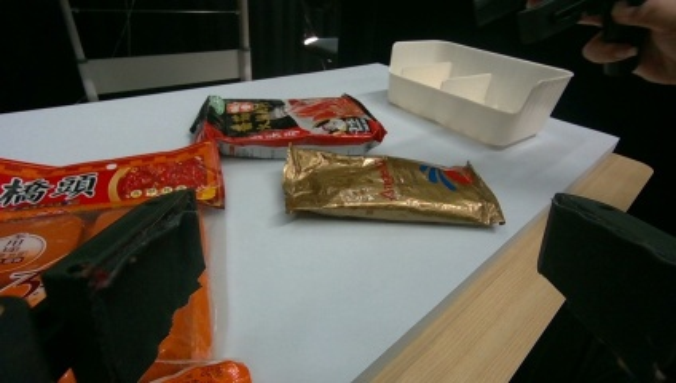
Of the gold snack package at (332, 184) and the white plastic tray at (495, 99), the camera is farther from the white plastic tray.
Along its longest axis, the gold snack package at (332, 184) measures 0.192 m.
